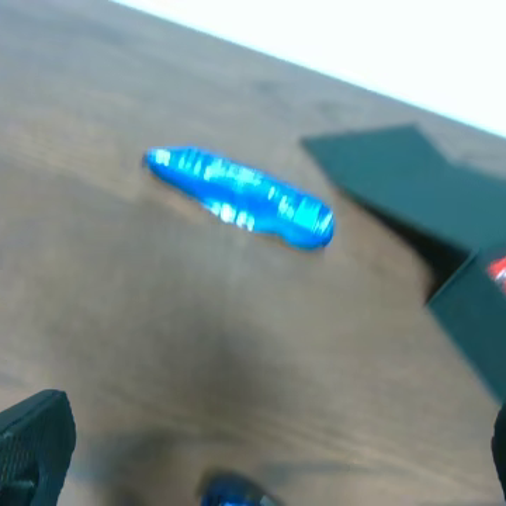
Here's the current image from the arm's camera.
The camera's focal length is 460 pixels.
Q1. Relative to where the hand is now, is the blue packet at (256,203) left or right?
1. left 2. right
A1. 1

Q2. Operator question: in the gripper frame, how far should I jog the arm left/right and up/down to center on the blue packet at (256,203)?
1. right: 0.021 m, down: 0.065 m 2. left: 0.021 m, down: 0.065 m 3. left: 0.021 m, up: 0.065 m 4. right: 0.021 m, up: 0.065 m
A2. 2

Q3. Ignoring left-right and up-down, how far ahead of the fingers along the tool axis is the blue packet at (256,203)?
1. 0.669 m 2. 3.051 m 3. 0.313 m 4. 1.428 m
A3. 3

